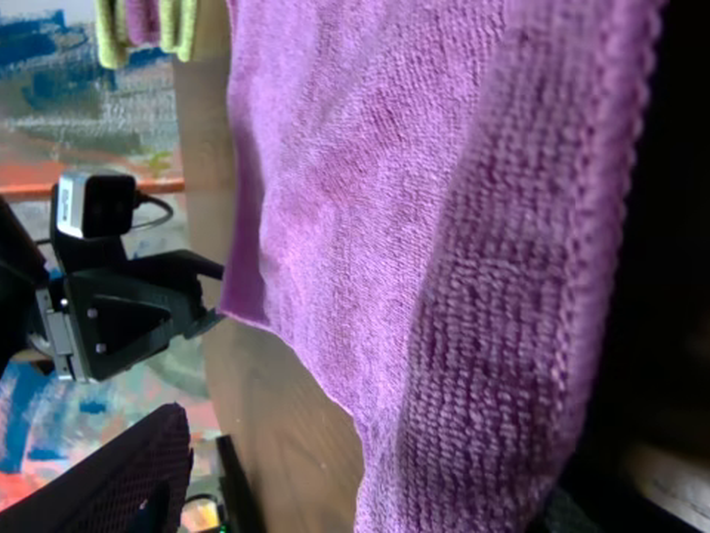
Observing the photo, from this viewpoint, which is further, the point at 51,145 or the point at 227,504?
the point at 51,145

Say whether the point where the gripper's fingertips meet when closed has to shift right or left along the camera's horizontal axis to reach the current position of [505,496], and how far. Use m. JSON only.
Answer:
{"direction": "right", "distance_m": 0.026}

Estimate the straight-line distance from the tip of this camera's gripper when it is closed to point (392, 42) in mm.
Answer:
90

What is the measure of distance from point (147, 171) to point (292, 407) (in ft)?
3.335

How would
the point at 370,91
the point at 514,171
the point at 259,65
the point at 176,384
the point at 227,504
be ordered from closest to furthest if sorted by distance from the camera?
1. the point at 514,171
2. the point at 370,91
3. the point at 259,65
4. the point at 227,504
5. the point at 176,384

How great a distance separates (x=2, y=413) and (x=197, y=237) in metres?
0.791

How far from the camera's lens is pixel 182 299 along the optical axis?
265mm

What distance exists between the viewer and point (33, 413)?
112.7cm

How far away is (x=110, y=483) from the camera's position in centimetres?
6.6

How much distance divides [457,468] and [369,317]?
0.281 feet

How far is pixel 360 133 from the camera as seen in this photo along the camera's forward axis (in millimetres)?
137

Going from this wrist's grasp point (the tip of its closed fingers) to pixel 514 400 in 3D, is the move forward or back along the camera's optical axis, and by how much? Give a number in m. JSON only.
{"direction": "back", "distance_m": 0.027}

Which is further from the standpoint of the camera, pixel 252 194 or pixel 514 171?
pixel 252 194

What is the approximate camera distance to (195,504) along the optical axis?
1.905 feet

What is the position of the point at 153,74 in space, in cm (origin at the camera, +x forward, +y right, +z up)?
(109.7, -47.3, 44.9)

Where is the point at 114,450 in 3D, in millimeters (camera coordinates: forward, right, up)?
(73, -37, -29)

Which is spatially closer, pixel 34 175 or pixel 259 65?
pixel 259 65

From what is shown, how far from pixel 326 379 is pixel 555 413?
13.8 cm

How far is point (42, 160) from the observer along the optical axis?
106.4cm

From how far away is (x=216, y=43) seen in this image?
1.305 feet

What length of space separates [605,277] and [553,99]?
0.076 feet

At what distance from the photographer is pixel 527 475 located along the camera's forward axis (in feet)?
0.226

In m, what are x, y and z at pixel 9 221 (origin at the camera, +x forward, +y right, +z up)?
(0.318, -0.238, 0.031)

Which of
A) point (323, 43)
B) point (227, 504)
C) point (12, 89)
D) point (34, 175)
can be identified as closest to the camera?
point (323, 43)

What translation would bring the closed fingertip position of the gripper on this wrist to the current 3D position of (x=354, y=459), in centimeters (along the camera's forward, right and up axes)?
(10.6, 0.4, -4.6)

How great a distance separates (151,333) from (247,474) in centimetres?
31.4

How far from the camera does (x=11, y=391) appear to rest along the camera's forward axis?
1.105 m
